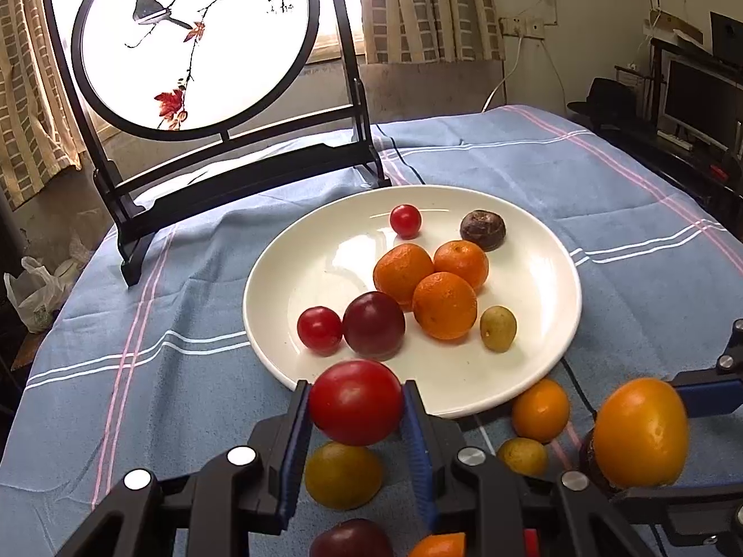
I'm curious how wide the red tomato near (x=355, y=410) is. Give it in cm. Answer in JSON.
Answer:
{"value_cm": 3.0}
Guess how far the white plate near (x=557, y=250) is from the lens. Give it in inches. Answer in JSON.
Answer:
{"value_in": 9.5}
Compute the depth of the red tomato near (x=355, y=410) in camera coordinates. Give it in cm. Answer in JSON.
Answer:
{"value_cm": 10.2}
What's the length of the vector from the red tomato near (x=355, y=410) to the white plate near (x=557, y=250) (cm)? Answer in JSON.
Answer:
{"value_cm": 22.7}
